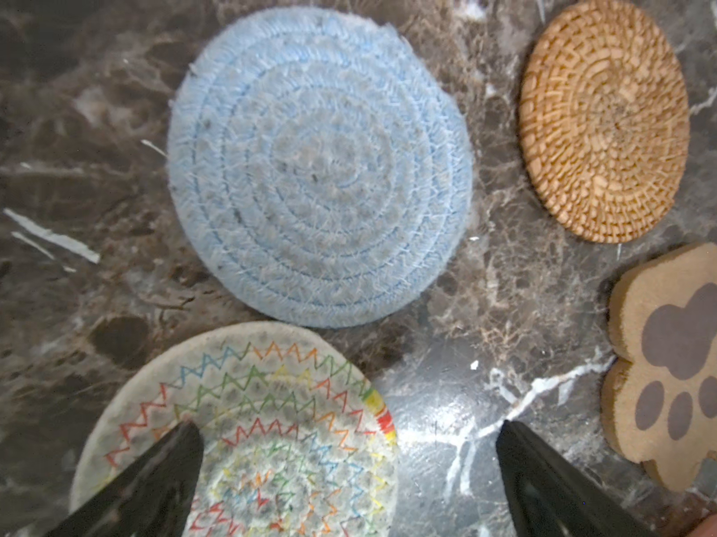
[INFO] the spot at 144,253 camera distance: 95mm.
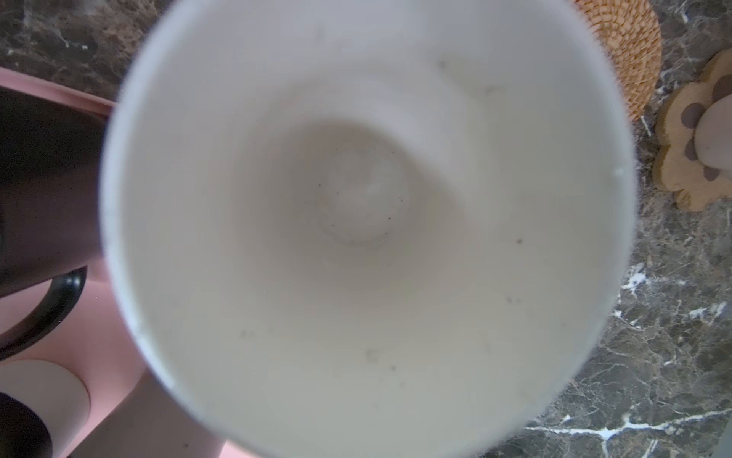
[INFO] the spot at 157,408 camera distance: 164mm.
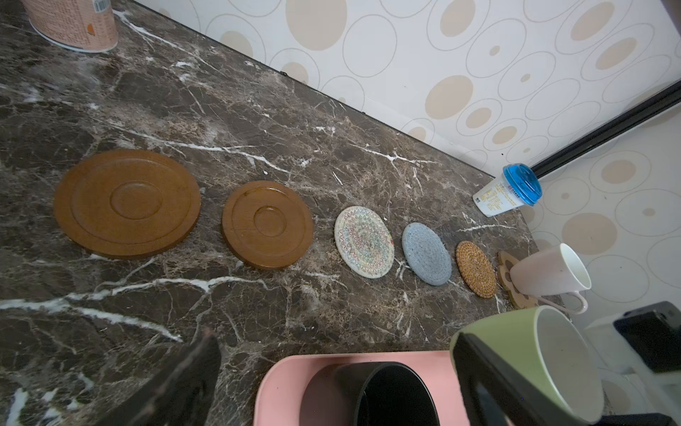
[INFO] the spot at 540,70 camera distance: 507mm.
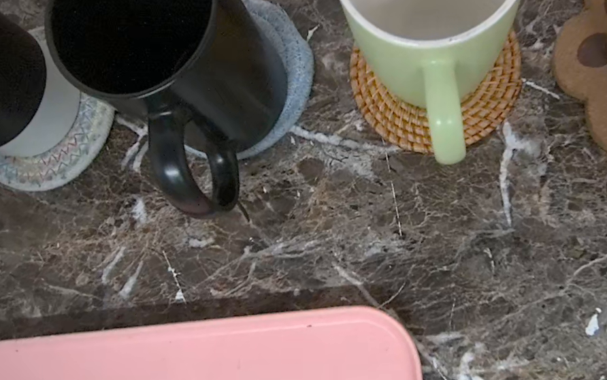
[INFO] the spot at 580,297 camera distance: 235mm.
